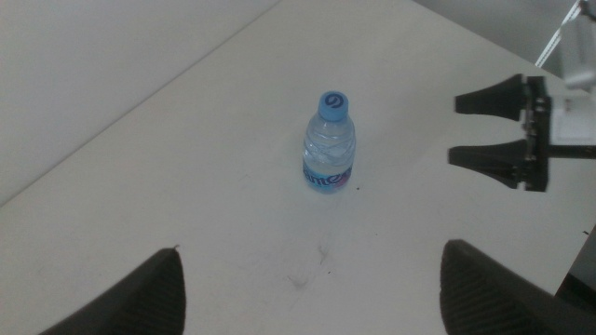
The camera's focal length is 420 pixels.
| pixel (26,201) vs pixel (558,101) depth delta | 17.9 centimeters. |
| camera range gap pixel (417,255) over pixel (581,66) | 17.3 centimeters. |
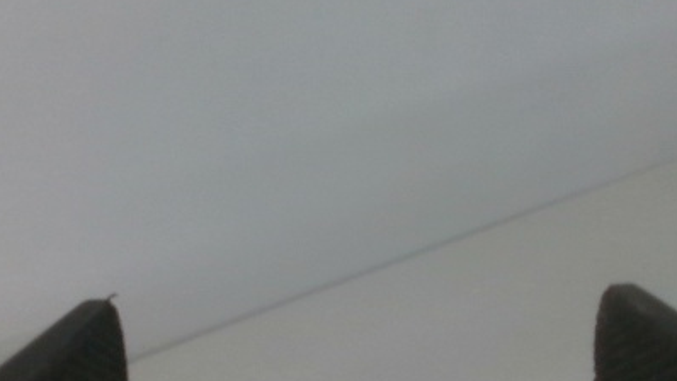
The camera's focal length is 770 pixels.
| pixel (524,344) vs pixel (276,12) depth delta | 12.3 centimeters. |
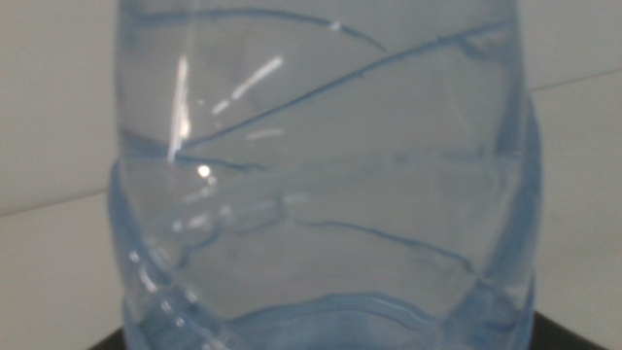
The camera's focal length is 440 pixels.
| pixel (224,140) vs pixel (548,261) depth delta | 6.5 centimeters. |
